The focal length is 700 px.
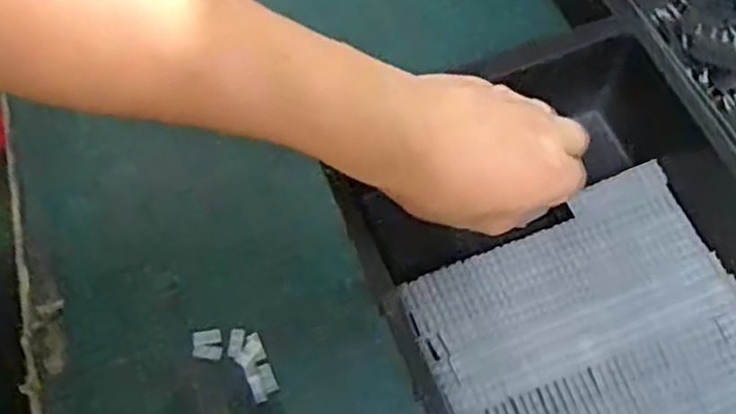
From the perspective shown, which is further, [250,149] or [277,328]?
[250,149]

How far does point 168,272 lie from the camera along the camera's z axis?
44.1cm

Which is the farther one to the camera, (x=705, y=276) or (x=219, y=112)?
(x=705, y=276)

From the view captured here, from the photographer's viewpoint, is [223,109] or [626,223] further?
[626,223]

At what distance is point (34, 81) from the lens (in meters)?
0.292

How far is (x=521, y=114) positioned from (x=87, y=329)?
287 mm

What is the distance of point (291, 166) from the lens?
455 mm

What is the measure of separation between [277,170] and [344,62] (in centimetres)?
14.8

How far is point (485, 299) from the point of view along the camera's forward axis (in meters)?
0.391

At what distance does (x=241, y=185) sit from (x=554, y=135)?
0.683ft

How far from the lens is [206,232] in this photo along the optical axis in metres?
0.450

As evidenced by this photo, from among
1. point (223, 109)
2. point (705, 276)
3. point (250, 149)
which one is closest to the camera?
point (223, 109)

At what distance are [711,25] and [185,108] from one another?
0.371 metres

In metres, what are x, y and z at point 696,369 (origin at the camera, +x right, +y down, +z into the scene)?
(0.171, 0.085, 0.365)

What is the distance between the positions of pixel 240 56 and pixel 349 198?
15.6 centimetres

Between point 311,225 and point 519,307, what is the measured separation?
136 mm

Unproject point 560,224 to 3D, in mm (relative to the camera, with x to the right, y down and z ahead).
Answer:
(112, 10, 406)

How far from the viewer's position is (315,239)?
1.413 feet

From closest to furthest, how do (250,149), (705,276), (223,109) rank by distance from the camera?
(223,109)
(705,276)
(250,149)

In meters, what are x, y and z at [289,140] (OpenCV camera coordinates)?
(-0.036, -0.030, 0.318)

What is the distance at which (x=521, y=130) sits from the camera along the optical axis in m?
0.340

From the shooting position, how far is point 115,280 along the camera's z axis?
0.442 meters

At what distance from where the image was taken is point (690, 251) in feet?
1.279
